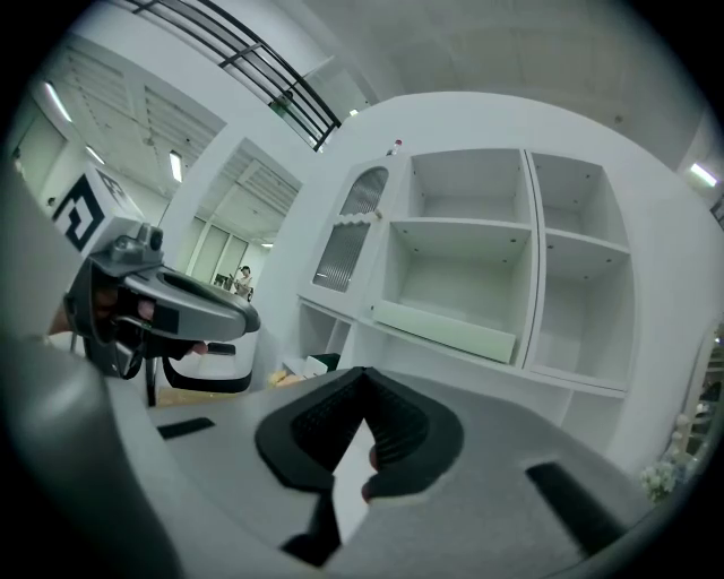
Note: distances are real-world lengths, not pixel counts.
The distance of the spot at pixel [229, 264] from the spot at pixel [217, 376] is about 638.7 cm.
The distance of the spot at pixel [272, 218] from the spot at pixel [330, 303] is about 368.5 cm.
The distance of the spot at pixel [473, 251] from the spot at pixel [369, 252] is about 33.8 cm.
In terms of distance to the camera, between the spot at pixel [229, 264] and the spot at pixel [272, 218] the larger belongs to the spot at pixel [229, 264].
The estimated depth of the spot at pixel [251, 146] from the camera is 117.6 cm.
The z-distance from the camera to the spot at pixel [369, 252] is 49.9 cm.
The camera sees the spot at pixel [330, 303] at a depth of 51.7 cm.
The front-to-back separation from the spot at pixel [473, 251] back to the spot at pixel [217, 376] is 17.3 cm.
